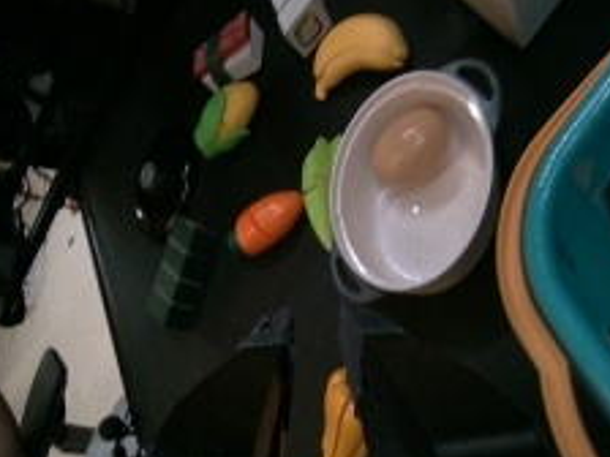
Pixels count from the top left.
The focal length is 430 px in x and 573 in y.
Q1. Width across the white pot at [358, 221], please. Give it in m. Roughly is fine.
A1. roughly 0.12 meters

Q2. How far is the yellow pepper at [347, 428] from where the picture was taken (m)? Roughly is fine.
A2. Somewhere near 0.33 meters.

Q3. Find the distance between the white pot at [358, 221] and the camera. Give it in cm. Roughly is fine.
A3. That's 34 centimeters.

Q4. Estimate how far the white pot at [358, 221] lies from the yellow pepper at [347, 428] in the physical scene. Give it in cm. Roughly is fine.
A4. It comes to 12 centimeters.

